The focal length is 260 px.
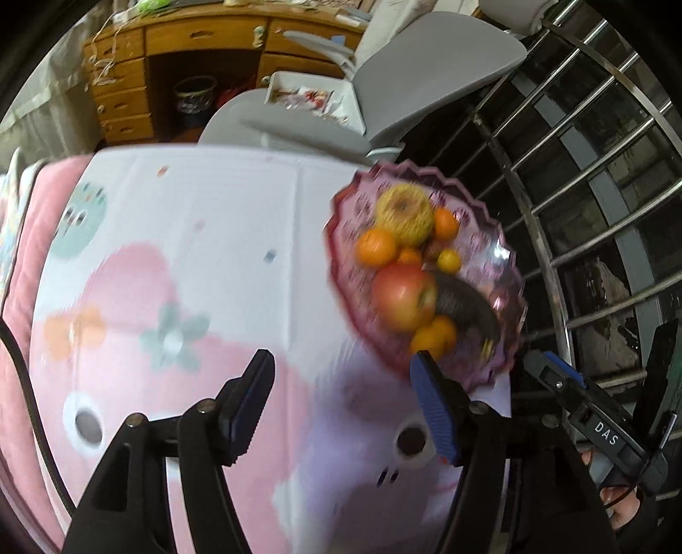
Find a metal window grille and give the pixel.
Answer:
[596,179]

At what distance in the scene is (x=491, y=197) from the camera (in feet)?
1.73

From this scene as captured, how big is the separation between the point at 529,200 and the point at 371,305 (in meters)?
0.46

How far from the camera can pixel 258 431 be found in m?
0.21

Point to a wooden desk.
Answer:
(192, 56)

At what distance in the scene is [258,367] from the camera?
0.10 metres

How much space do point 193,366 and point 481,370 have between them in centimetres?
29.2

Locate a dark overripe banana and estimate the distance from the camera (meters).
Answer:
(464,301), 0.278 meters

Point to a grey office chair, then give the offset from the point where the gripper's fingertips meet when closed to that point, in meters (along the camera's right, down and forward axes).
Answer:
(383, 94), offset (0.104, -0.496, 0.359)

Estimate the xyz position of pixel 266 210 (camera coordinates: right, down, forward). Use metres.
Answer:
(-0.088, -0.094, 0.295)

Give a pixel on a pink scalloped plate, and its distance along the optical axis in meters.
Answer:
[502,264], 0.320 meters

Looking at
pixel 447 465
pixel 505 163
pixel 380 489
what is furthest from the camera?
pixel 505 163

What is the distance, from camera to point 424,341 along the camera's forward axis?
225mm

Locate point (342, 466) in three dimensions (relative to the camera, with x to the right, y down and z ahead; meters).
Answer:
(0.003, 0.182, 0.226)

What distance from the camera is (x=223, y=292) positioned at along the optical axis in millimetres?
249

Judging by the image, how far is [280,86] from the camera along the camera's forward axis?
62.2 cm

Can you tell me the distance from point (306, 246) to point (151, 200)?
21.1 centimetres

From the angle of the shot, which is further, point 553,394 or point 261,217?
point 553,394

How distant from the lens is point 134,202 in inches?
9.50

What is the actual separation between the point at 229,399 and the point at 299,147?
0.38 meters

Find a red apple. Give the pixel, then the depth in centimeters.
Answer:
(402, 296), 22.7 centimeters

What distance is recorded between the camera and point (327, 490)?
8.32 inches

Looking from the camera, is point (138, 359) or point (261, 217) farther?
point (261, 217)
